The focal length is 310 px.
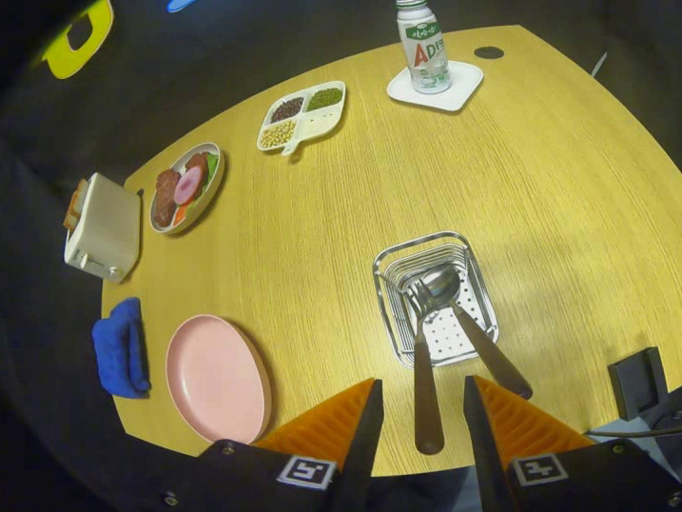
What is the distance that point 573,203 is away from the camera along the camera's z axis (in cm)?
26.0

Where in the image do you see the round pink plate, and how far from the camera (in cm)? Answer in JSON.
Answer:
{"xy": [218, 378], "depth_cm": 37.1}

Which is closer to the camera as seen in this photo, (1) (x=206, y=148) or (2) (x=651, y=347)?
(2) (x=651, y=347)

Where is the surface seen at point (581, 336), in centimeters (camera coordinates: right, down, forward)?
(22.2, 9.2, 21.5)

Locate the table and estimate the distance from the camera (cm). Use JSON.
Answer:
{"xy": [572, 193], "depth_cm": 26.3}

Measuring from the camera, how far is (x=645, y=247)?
20.5 centimetres

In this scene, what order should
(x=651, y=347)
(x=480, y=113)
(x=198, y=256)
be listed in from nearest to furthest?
1. (x=651, y=347)
2. (x=480, y=113)
3. (x=198, y=256)

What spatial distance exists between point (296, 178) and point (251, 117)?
0.28 metres

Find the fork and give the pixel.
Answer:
(424,372)

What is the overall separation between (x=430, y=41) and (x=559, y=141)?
9.29 inches

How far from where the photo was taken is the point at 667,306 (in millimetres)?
173

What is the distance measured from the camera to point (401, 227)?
13.29 inches

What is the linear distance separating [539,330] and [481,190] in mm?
188

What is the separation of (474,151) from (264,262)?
12.41 inches

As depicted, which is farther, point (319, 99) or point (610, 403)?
point (319, 99)

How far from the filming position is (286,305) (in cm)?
36.8

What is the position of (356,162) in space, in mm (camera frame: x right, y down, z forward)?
(15, -145, 401)

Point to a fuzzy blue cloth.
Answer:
(120,349)

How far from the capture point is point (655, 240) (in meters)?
0.20

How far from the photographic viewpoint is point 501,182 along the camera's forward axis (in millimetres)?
305

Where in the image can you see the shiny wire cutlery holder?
(391, 286)

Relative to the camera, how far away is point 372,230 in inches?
13.87
